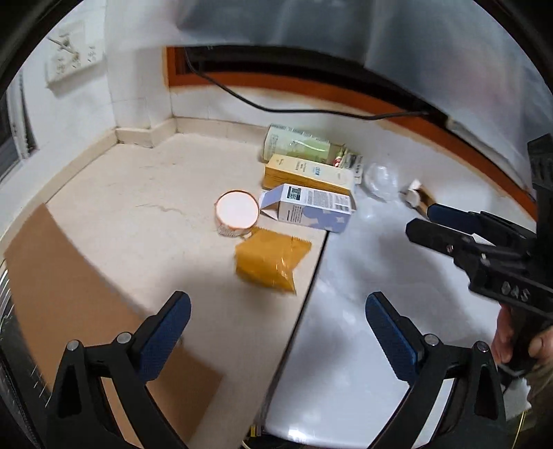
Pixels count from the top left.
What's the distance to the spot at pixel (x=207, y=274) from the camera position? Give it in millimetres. approximately 207mm
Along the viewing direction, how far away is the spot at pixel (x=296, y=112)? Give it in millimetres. approximately 294mm
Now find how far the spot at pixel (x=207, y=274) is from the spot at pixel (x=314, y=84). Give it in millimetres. approximately 314mm
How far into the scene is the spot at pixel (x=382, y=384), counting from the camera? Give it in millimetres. approximately 144mm
